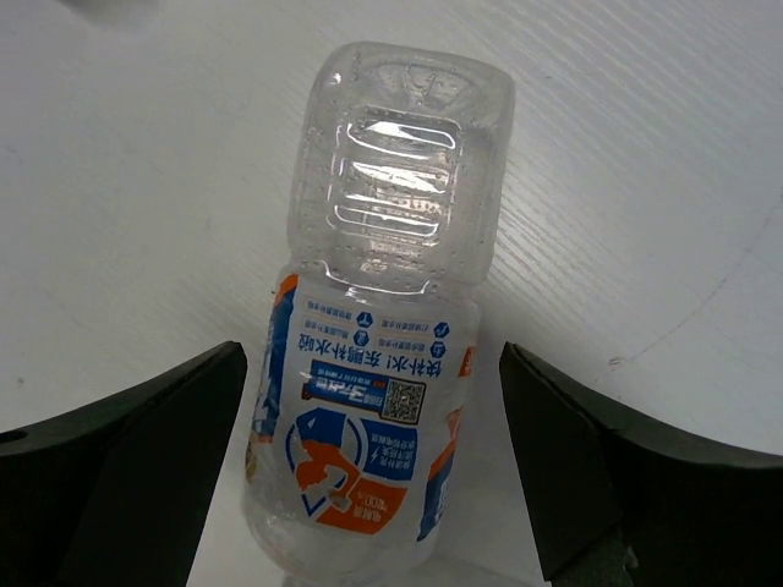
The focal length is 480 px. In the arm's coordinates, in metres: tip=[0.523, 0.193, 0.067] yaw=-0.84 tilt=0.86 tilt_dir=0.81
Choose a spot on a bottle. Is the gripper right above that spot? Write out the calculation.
Bottle: pixel (444, 140)
Where the gripper would land: (371, 354)
Error right in the image ≈ 0.023 m
Error up in the image ≈ 0.078 m
Image right, in the arm's axes = (cos(yaw), sin(yaw)) = (cos(-0.84), sin(-0.84)) = (0.667, -0.745)
Image up, in the arm's axes = (-sin(yaw), cos(yaw)) = (0.745, 0.667)
Move = error right · image right + error up · image up = 0.023 · (0.667, -0.745) + 0.078 · (0.745, 0.667) = (0.073, 0.035) m
Target = tip + move = (0.523, 0.193) + (0.073, 0.035) = (0.596, 0.228) m
Distance to move = √(0.073² + 0.035²) = 0.081 m
Lined up (within 0.02 m)? 0.081 ≥ 0.02, so no
